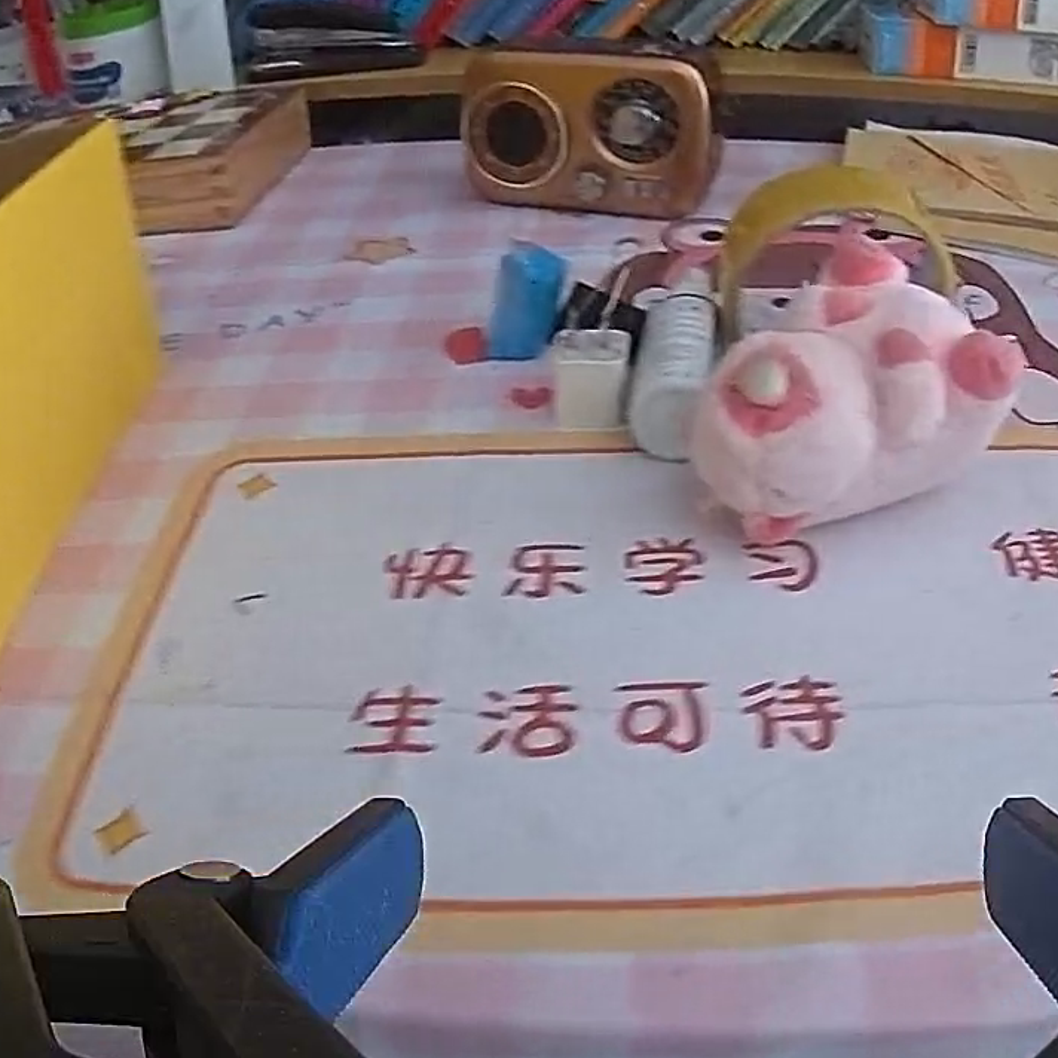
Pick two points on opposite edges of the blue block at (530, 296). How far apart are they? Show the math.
Actual size ≈ 4.7 cm
Endpoints: (519, 361), (539, 246)
Size in the image = √((539 − 519)² + (361 − 246)²) = 117 px
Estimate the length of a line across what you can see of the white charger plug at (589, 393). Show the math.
Actual size ≈ 3.6 cm
Endpoints: (589, 330), (589, 430)
Size in the image = 430 − 330 = 100 px
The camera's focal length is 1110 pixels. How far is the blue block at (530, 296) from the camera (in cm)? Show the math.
Depth = focal length × actual size / size in the image = 1110 × 4.7 / 117 = 44.6 cm
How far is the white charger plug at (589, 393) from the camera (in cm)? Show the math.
Depth = focal length × actual size / size in the image = 1110 × 3.6 / 100 = 40.0 cm
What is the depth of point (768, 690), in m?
0.301
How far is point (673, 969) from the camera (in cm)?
23.5
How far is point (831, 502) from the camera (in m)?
0.330
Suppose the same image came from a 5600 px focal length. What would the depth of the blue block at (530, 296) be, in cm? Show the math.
Depth = focal length × actual size / size in the image = 5600 × 4.7 / 117 = 225.0 cm
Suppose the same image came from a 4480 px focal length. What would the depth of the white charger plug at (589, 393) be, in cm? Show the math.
Depth = focal length × actual size / size in the image = 4480 × 3.6 / 100 = 161.3 cm
